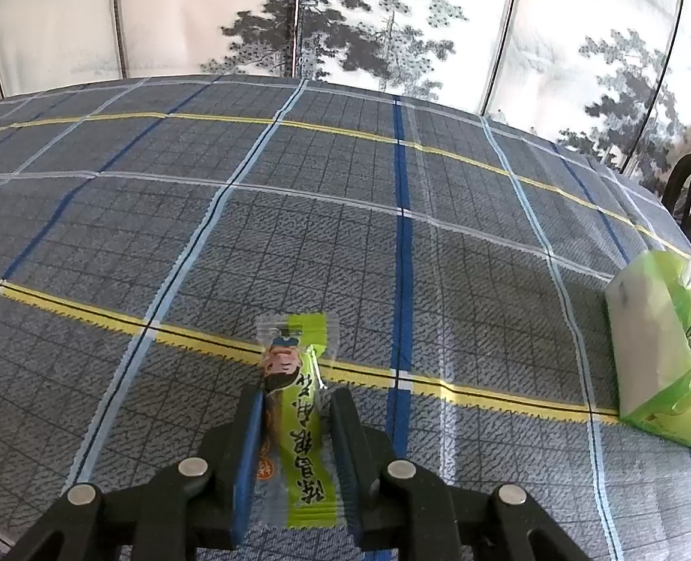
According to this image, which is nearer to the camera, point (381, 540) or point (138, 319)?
point (381, 540)

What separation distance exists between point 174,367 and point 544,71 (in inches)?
40.11

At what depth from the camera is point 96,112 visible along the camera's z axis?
291mm

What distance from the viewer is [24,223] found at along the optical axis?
0.549ft

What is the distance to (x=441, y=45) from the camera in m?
0.726

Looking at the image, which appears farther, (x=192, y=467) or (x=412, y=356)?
(x=412, y=356)

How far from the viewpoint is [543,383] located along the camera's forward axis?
5.87 inches

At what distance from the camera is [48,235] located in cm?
16.3

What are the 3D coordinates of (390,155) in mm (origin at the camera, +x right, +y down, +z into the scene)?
(36, -95, 271)

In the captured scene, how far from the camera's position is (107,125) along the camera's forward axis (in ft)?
0.880

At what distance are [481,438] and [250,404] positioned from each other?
0.089 meters

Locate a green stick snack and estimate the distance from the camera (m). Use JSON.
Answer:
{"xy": [302, 420], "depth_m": 0.105}

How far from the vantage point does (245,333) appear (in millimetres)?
144

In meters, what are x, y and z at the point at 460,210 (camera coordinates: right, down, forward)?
(0.077, -0.046, 0.233)

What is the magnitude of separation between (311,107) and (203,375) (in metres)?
0.281

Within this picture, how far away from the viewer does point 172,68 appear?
0.773m

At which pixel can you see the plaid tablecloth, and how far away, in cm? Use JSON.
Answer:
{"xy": [242, 222], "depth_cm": 19.1}

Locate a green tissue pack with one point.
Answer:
(685, 354)

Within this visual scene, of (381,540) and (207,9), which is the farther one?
(207,9)

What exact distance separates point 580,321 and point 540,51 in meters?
0.870
